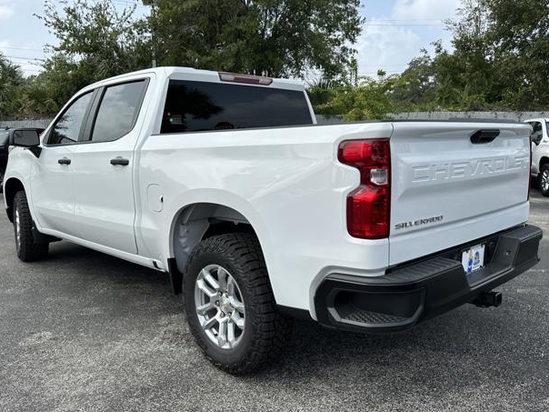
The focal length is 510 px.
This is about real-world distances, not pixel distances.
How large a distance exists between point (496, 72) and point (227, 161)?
2077cm

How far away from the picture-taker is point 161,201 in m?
3.32

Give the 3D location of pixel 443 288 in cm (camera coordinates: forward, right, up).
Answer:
(242, 81, -40)

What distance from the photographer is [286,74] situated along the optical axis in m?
21.9

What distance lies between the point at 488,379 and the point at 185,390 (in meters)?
1.72

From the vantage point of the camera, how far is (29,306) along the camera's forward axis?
4.24 metres

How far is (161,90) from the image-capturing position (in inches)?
143

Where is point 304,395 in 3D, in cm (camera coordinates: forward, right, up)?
(275, 16, -102)

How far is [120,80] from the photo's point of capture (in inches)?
158

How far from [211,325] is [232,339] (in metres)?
0.19

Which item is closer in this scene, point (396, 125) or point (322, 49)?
point (396, 125)

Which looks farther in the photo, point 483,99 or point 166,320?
point 483,99

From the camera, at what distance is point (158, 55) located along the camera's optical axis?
21.3 m

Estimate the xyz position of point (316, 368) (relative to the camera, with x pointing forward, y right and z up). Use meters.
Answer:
(3.04, 0.25, -0.98)

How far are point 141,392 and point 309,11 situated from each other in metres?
19.5

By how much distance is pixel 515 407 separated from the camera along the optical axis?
8.51 ft

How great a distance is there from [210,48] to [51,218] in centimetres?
1748

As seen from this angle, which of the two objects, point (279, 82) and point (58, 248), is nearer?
point (279, 82)

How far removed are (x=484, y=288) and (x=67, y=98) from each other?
22.4 metres

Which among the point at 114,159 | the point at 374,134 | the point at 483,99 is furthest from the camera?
the point at 483,99

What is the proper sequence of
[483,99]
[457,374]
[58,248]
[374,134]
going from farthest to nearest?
[483,99]
[58,248]
[457,374]
[374,134]

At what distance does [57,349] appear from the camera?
3.39 metres

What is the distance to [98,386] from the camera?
9.50ft
